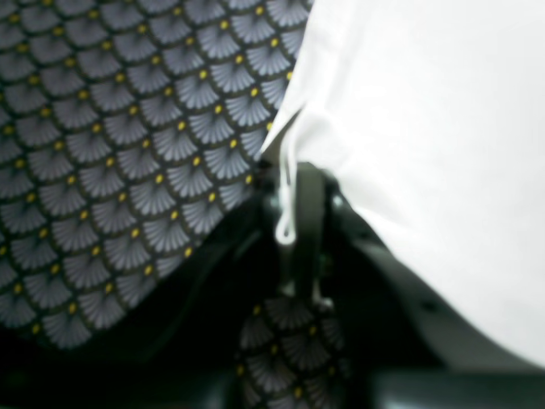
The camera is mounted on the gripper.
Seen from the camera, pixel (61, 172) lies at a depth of 23 centimeters.
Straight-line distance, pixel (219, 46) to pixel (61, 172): 14 centimeters.
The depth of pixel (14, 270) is 22 centimeters.
